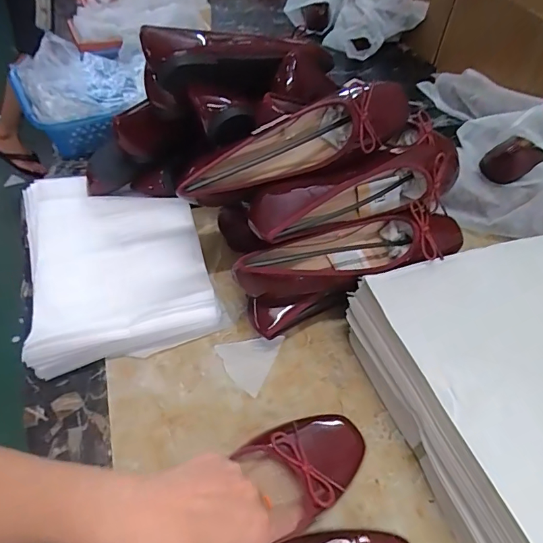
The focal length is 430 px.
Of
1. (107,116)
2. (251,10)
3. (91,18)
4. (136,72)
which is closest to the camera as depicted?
(107,116)

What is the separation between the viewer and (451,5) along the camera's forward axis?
97.3 centimetres

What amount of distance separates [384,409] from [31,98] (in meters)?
0.737

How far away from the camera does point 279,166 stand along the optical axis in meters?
0.471

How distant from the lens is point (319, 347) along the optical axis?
1.624ft

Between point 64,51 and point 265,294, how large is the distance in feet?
2.136

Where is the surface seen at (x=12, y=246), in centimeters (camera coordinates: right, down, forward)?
(-128.5, -12.3, 211.9)

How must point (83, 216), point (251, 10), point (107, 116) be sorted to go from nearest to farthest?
point (83, 216)
point (107, 116)
point (251, 10)

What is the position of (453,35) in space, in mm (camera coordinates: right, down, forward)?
(433, -561, 1017)

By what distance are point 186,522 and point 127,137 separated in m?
0.473

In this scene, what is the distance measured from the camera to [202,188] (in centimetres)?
42.8

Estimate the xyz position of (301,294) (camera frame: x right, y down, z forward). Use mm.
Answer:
(33, 25, 464)

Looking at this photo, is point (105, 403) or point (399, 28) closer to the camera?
point (105, 403)

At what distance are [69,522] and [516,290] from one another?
0.437 metres

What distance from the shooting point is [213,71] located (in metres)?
0.482

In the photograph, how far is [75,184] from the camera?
633 millimetres

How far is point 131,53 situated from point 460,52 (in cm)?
77.1

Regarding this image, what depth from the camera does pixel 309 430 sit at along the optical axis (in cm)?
41.7

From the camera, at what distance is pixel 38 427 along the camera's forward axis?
1.431 feet

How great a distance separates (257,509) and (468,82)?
2.918ft

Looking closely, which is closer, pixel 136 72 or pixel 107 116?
pixel 107 116

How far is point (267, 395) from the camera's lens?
1.482 ft

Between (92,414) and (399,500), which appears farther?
(92,414)
